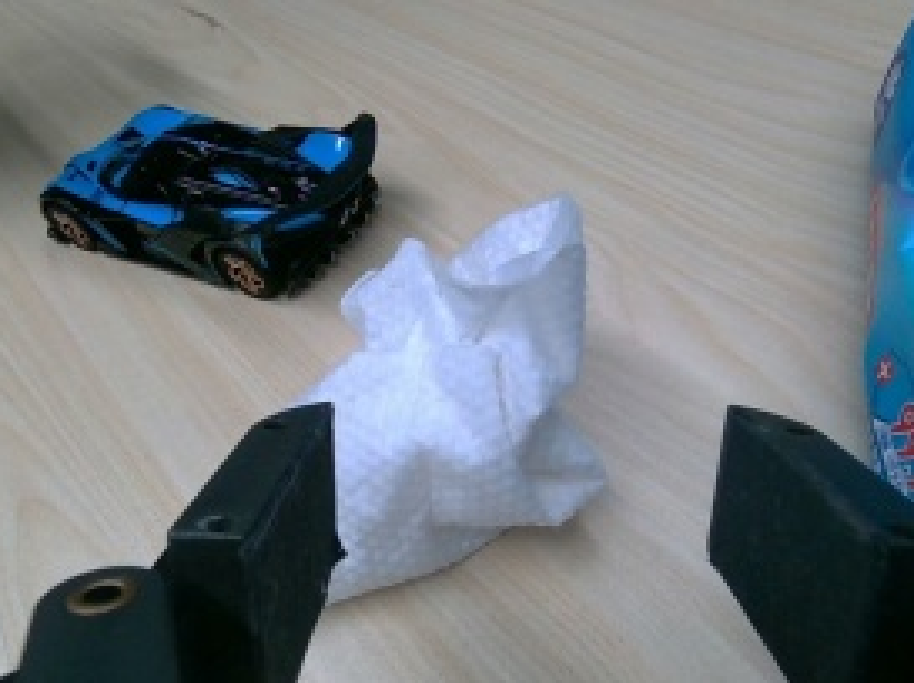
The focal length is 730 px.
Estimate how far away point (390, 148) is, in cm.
30.1
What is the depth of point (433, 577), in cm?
17.8
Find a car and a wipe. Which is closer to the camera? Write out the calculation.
Car: pixel (225, 202), depth ≈ 24.7 cm
Wipe: pixel (467, 460), depth ≈ 15.4 cm
Comparison: 15.4 < 24.7
Closer to the camera: wipe
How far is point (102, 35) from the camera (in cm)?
42.7
